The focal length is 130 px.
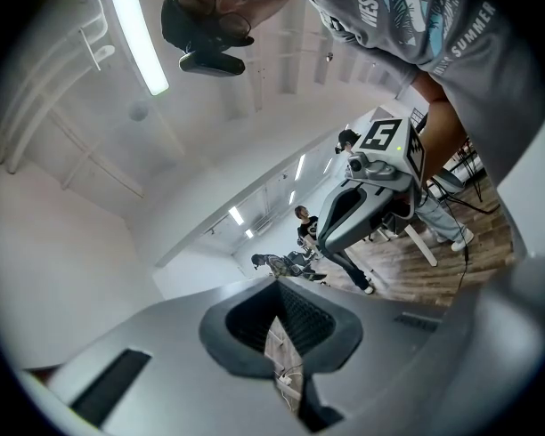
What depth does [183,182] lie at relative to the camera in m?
1.653

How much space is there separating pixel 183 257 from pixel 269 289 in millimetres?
3134

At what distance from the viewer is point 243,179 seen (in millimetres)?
1701

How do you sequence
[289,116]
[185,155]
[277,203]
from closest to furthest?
1. [185,155]
2. [289,116]
3. [277,203]

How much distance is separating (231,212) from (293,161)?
190.7 centimetres

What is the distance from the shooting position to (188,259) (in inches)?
103.39

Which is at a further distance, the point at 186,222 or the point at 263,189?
the point at 263,189

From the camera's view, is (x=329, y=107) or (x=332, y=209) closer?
(x=332, y=209)

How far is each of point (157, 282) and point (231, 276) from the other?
3.310m

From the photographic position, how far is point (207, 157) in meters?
1.797

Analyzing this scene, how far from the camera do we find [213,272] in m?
3.263

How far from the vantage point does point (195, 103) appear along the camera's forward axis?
136.7 cm

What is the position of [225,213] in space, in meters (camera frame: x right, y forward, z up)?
(-0.617, 1.724, 0.063)

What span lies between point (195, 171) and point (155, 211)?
0.791m

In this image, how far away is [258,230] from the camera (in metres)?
5.670

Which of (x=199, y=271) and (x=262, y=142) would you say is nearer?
(x=262, y=142)

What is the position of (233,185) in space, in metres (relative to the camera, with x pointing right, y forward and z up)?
(-0.499, 1.667, 0.417)

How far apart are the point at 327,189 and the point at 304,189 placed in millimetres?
1147

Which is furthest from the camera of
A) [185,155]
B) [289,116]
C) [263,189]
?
[263,189]

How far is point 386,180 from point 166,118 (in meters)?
2.252

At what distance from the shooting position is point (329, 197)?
0.203 m

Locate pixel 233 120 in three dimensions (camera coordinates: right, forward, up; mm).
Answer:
(-703, 2048, 1749)

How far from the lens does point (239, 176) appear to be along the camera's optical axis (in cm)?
171.4
